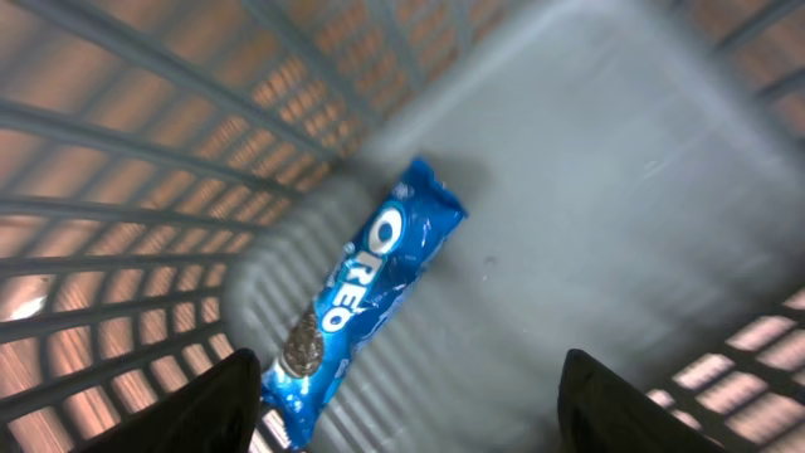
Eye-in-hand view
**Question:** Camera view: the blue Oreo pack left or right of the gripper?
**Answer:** Left.

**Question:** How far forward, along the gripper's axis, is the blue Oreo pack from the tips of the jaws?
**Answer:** About 0.140 meters.

